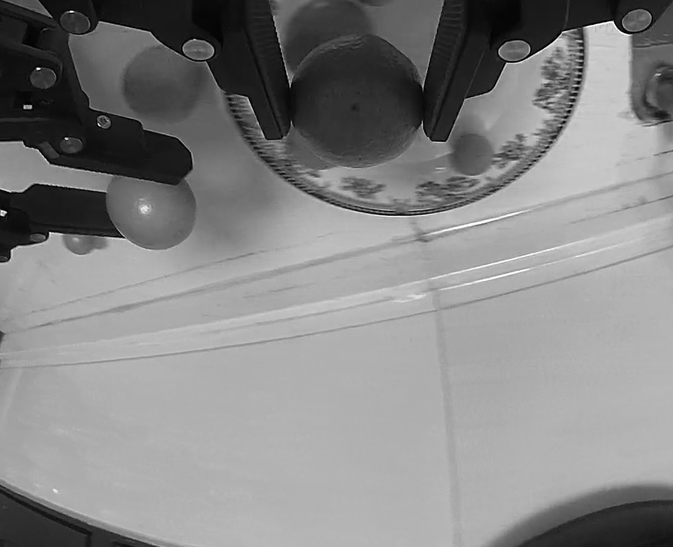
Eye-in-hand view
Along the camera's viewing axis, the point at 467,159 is 25.2 centimeters out.
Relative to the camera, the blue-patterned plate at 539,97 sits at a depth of 22.4 centimeters.
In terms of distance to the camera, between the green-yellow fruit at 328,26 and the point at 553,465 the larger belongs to the point at 553,465.
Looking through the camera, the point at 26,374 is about 49.1 centimeters away.
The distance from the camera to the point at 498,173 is 26.8 centimeters.
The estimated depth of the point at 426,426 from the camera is 25.8 centimeters.
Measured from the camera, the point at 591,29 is 19.1 centimeters away.
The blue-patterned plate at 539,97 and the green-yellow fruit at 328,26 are 13.9 centimeters apart.
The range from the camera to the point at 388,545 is 21.7 centimeters.
